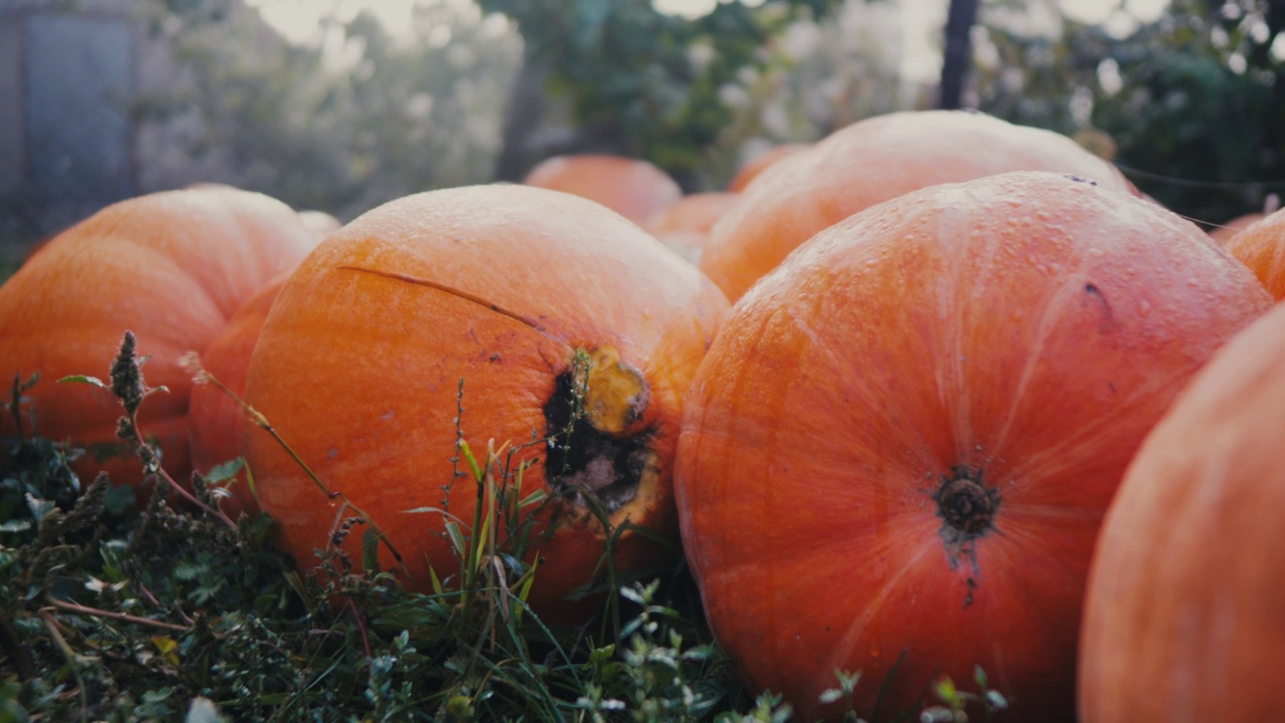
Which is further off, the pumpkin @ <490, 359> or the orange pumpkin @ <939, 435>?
Between the pumpkin @ <490, 359> and the orange pumpkin @ <939, 435>, the greater distance from the camera belongs to the pumpkin.

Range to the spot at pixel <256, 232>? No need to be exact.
The depth at the spot at pixel <256, 232> is 124 centimetres.

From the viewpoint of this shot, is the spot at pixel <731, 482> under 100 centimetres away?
yes

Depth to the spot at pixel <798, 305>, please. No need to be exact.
The spot at pixel <798, 305> is at a depth of 77 centimetres.

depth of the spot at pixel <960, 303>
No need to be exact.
Measured from the camera, the spot at pixel <960, 303> is 72 centimetres away.

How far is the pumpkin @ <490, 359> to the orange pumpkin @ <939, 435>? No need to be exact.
The estimated distance from the orange pumpkin @ <939, 435> to the pumpkin @ <490, 359> is 31 centimetres.

